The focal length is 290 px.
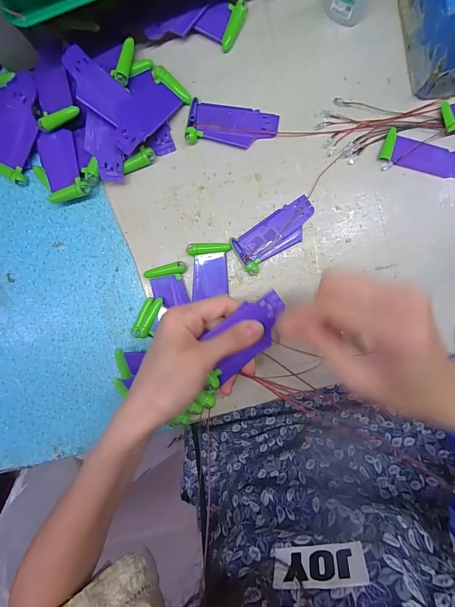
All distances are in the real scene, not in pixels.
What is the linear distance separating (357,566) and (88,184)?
39.1 cm

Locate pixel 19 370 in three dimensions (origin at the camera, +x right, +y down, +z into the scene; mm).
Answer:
(-231, 75, 322)

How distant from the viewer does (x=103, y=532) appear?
0.824 feet

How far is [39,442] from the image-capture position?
1.065 ft

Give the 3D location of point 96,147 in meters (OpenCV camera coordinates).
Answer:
(-0.129, -0.153, 0.284)

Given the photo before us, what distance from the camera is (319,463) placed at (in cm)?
35.1

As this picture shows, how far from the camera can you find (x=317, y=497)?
11.33 inches

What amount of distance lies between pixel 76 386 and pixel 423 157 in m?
0.43

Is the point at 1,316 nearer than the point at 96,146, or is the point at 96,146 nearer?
the point at 96,146

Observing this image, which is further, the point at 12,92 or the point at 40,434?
the point at 40,434

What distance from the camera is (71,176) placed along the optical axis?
0.29 m

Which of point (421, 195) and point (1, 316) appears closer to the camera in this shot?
point (421, 195)

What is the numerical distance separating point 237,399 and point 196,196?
0.22 m

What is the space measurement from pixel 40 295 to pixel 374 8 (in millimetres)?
445

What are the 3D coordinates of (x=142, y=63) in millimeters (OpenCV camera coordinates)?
(-85, -239, 288)

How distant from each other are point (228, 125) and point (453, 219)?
0.24m

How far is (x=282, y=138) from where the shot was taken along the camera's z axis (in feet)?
0.96

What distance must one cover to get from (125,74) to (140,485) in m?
1.01

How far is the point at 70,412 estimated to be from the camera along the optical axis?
0.32 meters

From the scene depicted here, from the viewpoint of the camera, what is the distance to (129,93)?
282 millimetres

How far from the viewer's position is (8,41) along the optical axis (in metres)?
0.27
